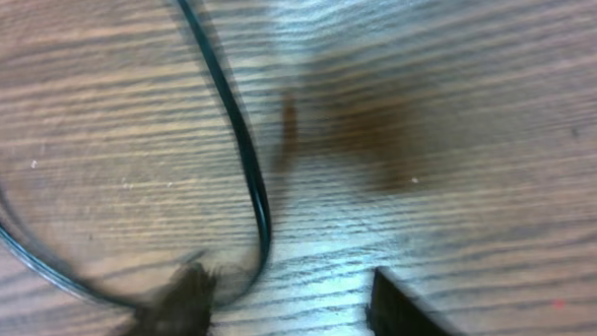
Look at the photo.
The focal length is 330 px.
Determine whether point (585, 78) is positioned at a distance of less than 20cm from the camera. Yes.
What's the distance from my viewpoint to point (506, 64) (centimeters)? 10.5cm.
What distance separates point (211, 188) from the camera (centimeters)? 13.2cm.
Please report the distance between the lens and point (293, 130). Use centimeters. 12.1cm.
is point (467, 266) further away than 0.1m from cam Yes.
